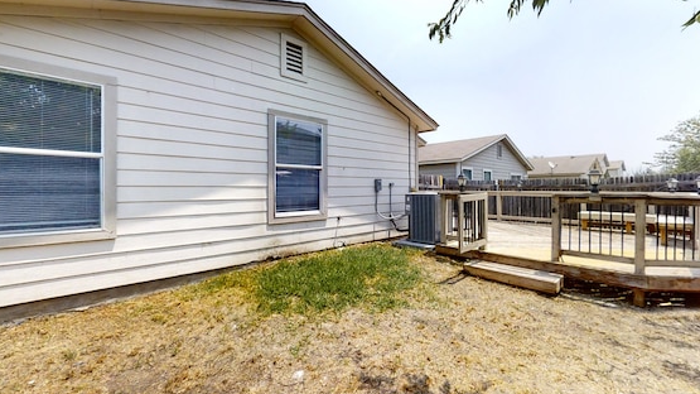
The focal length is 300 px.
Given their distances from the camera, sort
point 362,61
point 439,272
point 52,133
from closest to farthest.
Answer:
point 52,133 < point 439,272 < point 362,61

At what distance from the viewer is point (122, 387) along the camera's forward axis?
2.28m

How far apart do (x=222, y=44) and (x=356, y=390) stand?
4.84 m

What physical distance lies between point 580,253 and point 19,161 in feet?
22.2

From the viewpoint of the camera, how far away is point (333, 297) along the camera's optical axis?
365 cm

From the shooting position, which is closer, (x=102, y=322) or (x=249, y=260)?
(x=102, y=322)

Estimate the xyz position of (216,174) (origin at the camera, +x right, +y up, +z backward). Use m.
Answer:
(-1.97, 0.34, -4.44)

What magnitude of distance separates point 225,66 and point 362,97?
9.69 feet

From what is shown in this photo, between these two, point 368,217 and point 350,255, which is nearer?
point 350,255

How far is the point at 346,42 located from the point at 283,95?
1736mm

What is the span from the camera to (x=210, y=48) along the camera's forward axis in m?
4.41

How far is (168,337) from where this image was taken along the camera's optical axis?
2.94 m

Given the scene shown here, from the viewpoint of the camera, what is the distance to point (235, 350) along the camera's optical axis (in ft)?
8.82

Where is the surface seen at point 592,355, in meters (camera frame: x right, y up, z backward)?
(2.10, -1.36, -2.57)

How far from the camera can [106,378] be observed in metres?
2.39

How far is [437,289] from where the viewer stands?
158 inches

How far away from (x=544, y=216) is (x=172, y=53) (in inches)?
423

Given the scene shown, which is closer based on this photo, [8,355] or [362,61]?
[8,355]

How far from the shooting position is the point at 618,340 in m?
2.83

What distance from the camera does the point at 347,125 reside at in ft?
20.2

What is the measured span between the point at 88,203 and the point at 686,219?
991cm

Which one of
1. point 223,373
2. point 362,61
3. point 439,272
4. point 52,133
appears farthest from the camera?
point 362,61

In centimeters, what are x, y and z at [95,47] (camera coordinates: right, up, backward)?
(-297, 176, -348)
